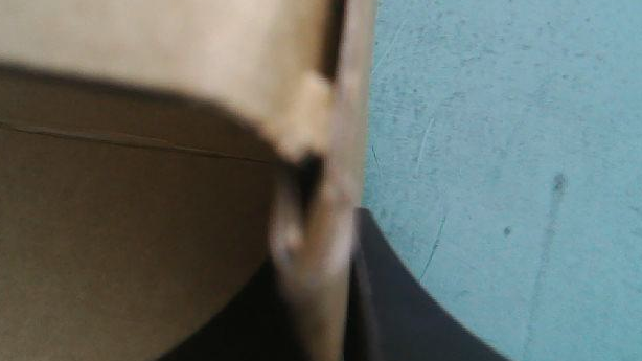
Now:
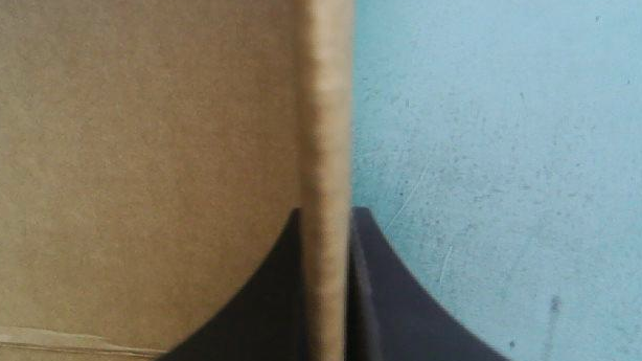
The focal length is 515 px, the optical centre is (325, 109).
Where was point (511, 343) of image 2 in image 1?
[506, 230]
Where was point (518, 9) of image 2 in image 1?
out of view
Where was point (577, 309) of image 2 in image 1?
[585, 188]
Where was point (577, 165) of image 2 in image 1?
[587, 21]
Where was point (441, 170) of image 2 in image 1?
[421, 28]
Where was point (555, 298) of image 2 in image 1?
[559, 176]
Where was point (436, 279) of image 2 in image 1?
[413, 158]
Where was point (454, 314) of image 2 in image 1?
[435, 198]
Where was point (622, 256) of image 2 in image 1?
[639, 126]
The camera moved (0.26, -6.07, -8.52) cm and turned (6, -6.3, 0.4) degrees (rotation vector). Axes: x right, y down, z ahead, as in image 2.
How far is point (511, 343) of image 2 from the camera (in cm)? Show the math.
Same point in image 1: (506, 230)
Lens distortion: small
Without the rotation = (506, 230) rotated by (-6, 6.3, -0.4) degrees = (581, 294)
Shift in x = 581 - 511 = 70 px
Pixels from centre = 581 - 325 = 256 px
Depth = (focal length · move right - pixels from centre · move ahead) / shift = (515 · 0.26 - 256 · (-8.52)) / 70 = (133.9 - (-2181.12)) / 70 = 2315.02 / 70 = 33.1 cm
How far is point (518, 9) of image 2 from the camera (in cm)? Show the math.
Same point in image 1: out of view, so can't triangulate
Estimated depth ≈ 41.7 cm
